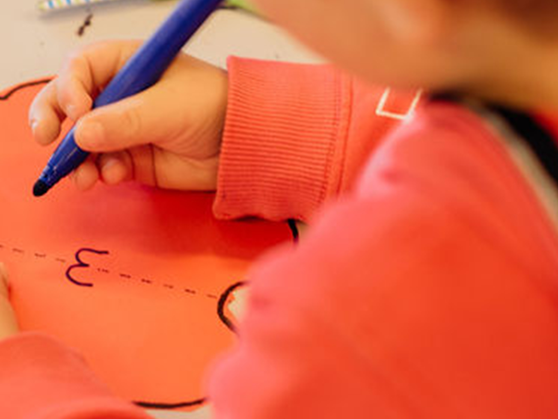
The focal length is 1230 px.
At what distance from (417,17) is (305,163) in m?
0.31

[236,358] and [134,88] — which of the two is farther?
[134,88]

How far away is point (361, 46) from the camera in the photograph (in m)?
0.39

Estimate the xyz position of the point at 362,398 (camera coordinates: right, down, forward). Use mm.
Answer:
(25, 57, 372)

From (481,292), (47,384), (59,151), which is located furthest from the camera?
(59,151)

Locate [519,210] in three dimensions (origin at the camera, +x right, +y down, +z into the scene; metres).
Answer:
(0.07, 0.00, 0.36)

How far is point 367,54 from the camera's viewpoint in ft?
1.28

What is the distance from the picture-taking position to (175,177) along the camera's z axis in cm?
67

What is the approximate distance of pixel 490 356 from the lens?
1.21ft

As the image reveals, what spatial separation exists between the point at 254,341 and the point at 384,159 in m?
0.07

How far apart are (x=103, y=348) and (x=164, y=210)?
0.33 feet

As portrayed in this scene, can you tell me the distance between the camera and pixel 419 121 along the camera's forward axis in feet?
1.32

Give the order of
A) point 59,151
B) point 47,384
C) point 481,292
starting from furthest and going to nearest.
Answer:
point 59,151
point 47,384
point 481,292

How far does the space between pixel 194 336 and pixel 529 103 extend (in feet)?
0.88

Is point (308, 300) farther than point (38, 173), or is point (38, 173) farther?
point (38, 173)

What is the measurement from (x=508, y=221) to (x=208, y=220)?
32cm

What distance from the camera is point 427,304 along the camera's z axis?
1.20 feet

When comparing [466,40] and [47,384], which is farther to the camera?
[47,384]

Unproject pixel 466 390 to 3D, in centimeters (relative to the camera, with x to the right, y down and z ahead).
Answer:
(5, 5, 37)

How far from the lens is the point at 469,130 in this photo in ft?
1.23

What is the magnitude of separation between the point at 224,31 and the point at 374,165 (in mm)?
360

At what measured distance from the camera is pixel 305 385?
14.8 inches

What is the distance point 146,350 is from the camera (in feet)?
1.99
